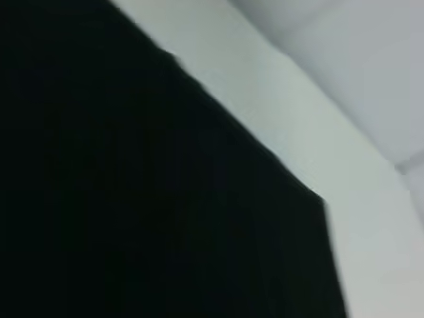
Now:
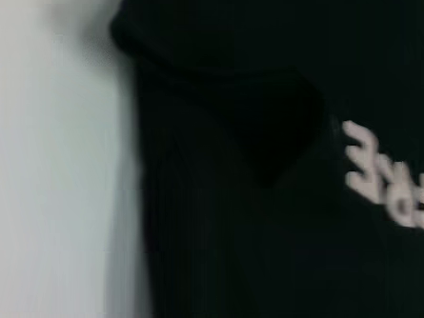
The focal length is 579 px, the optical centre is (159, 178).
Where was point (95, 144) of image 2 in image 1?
out of view
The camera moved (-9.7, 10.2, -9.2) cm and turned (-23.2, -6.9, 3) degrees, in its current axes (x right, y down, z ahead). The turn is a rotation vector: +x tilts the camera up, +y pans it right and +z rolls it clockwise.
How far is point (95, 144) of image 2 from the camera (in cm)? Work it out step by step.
Same point in image 1: out of view, so can't triangulate
Depth ≈ 24.7 cm
